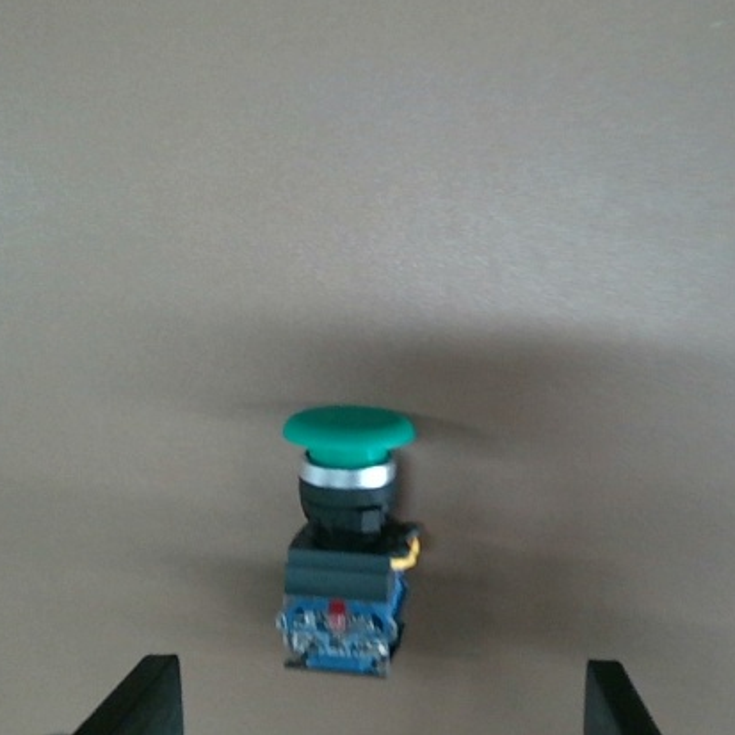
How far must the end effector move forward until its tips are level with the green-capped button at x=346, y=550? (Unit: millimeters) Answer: Looks like 42 millimeters.
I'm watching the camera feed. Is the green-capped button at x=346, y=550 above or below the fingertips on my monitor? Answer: In the photo, the green-capped button at x=346, y=550 is above the fingertips.
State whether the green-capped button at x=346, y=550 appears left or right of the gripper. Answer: That's left.
